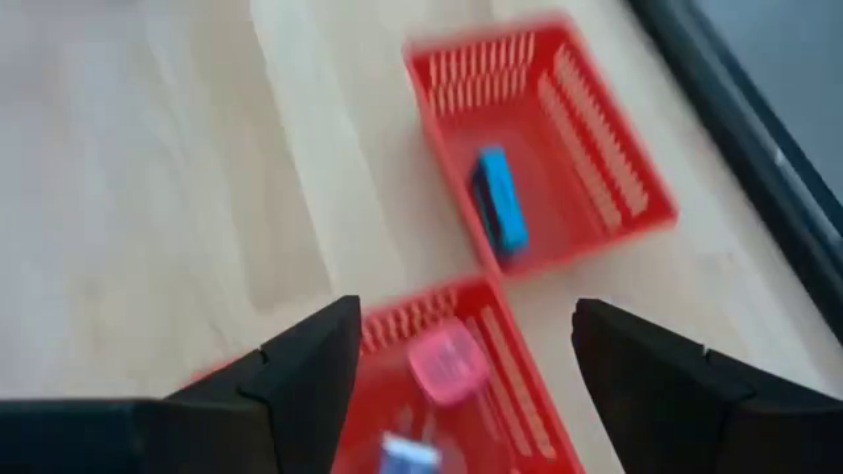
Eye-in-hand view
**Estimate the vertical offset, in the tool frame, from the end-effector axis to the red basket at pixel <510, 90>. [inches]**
It's 1.9in up.

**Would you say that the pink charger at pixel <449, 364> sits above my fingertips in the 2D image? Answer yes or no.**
No.

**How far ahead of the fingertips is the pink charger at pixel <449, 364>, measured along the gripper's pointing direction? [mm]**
Approximately 75mm.

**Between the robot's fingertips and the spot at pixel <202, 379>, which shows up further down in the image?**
The spot at pixel <202, 379> is further down in the image.

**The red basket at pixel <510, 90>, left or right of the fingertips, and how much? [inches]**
Probably 2.0in right.

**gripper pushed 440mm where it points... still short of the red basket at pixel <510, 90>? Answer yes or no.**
no

